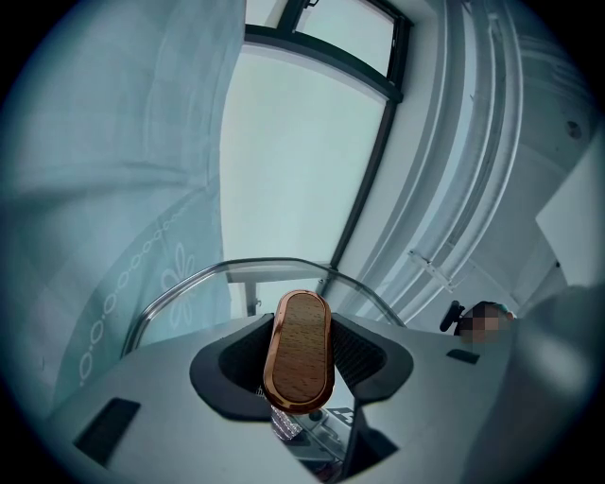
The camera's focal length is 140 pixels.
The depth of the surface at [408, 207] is 94.8cm.
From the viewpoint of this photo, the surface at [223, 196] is 82.8cm away.
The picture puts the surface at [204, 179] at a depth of 32.3cm.
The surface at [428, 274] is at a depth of 83.2cm.
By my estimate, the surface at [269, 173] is 85.3cm from the camera.
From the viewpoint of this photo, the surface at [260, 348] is 7.6cm away.
